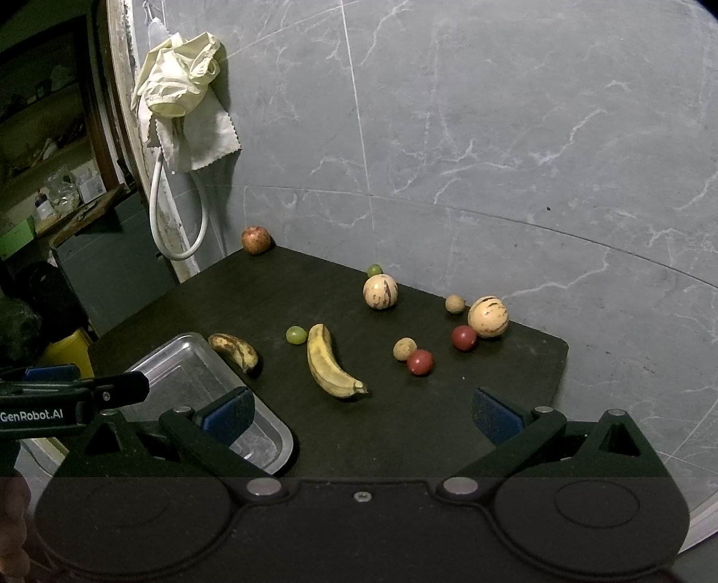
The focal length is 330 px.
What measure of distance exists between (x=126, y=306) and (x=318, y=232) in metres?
0.982

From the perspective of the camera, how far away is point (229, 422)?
10.4cm

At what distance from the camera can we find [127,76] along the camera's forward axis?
1.815ft

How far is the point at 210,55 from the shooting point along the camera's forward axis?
46.4 cm

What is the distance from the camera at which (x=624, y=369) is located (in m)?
0.353

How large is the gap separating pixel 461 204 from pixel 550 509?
412 millimetres

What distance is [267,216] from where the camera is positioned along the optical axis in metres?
0.706

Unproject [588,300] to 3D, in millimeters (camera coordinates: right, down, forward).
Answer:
(281, -8, 352)

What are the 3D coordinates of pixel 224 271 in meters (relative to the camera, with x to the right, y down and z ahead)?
(-0.296, -0.076, 0.669)

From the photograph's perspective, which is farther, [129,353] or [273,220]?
[273,220]

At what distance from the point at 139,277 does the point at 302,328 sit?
40.36 inches

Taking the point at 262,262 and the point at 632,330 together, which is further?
the point at 262,262

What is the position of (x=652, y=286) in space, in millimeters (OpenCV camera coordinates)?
(334, -24, 281)

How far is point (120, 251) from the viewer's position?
1.017 metres

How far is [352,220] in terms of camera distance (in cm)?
55.0

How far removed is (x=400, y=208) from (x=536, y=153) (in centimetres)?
21.7

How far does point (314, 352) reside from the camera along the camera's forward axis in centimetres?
39.3

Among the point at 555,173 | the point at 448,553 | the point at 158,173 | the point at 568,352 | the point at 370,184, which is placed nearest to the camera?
the point at 448,553

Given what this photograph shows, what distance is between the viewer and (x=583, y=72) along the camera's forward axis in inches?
8.58

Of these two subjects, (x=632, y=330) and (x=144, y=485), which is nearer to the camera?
(x=144, y=485)

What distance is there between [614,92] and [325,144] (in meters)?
0.423

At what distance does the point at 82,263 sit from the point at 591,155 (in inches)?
55.24

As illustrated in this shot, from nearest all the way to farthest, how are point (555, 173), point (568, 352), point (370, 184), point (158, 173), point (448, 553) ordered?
point (448, 553) → point (555, 173) → point (568, 352) → point (370, 184) → point (158, 173)
